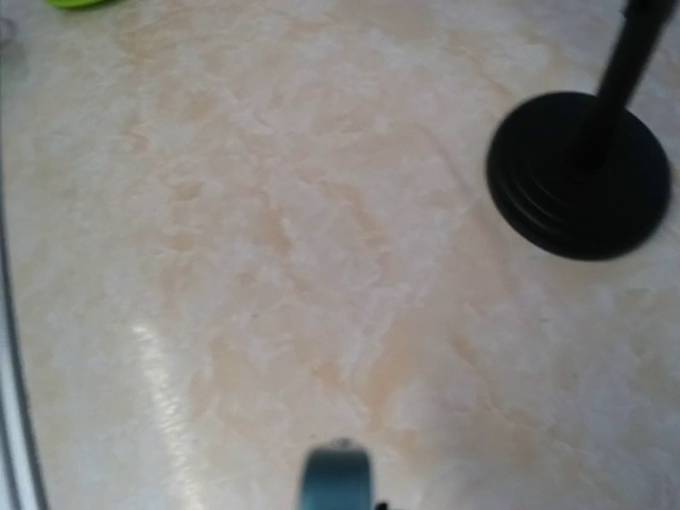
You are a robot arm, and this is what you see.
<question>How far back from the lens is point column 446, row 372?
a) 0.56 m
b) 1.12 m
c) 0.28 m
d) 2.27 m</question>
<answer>c)</answer>
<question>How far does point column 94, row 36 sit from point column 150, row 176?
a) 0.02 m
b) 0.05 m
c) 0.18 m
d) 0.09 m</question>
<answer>c)</answer>
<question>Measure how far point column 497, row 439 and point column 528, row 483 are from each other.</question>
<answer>0.03 m</answer>
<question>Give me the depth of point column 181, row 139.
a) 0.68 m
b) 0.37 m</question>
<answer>b)</answer>
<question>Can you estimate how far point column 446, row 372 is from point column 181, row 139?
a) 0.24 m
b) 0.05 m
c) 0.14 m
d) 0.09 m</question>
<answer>a)</answer>
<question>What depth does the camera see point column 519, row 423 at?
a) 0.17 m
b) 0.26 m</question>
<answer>b)</answer>
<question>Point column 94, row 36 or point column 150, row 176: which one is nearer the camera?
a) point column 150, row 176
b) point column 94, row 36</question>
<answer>a)</answer>
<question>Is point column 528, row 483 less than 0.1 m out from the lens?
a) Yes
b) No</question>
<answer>b)</answer>
